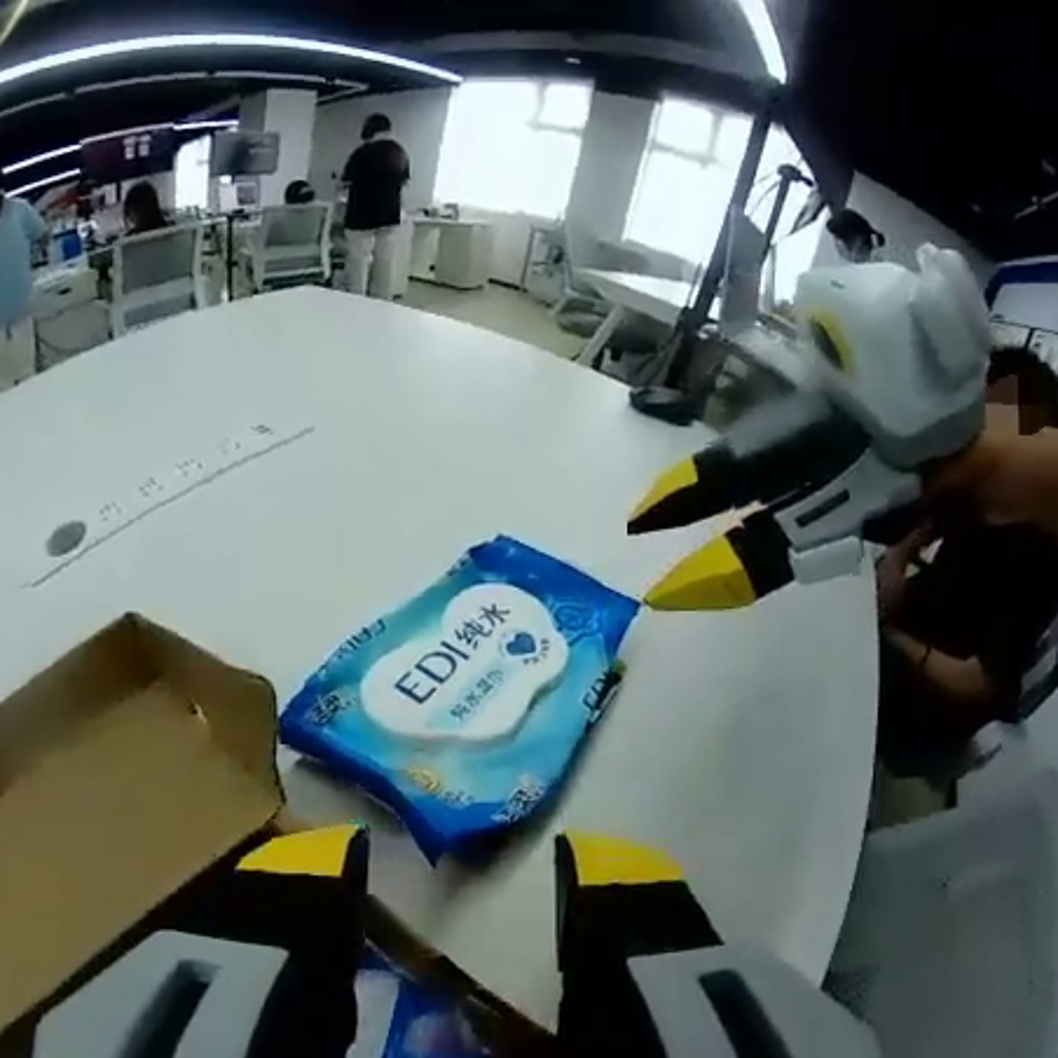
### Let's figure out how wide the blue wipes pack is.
11.6 centimetres.

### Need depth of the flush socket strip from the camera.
37.1 centimetres.

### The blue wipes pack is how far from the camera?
22.4 centimetres.

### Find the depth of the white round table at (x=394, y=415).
48.0 centimetres.

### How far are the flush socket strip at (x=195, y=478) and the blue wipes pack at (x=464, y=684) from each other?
31.0 centimetres.

